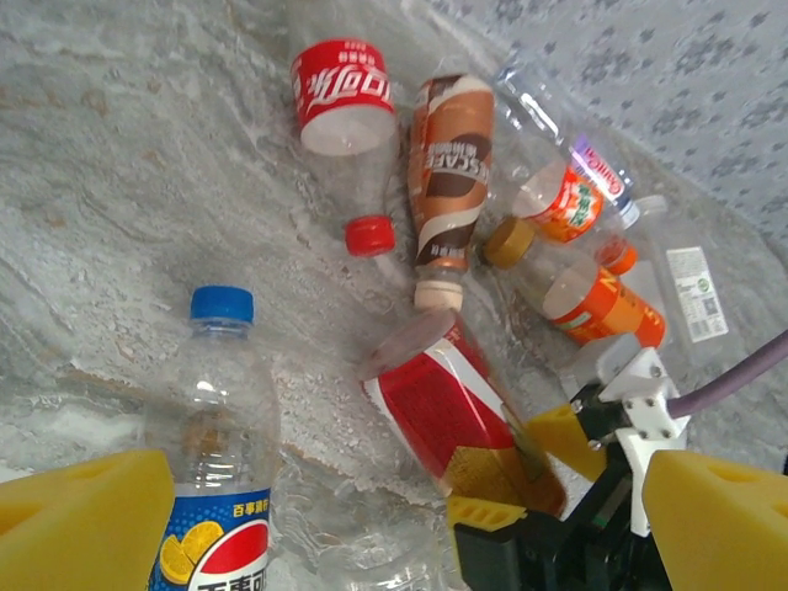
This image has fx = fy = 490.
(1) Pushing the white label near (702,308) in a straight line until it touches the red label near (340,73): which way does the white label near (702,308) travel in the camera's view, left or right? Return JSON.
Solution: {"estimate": "left"}
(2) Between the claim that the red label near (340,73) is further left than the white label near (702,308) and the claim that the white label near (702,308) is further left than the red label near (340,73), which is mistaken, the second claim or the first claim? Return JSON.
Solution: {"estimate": "the second claim"}
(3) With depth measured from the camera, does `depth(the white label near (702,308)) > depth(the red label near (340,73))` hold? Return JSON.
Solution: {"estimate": "yes"}
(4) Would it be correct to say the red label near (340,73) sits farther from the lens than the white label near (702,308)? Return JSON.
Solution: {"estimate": "no"}
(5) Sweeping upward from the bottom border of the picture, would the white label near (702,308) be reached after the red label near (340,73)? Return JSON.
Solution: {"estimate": "no"}
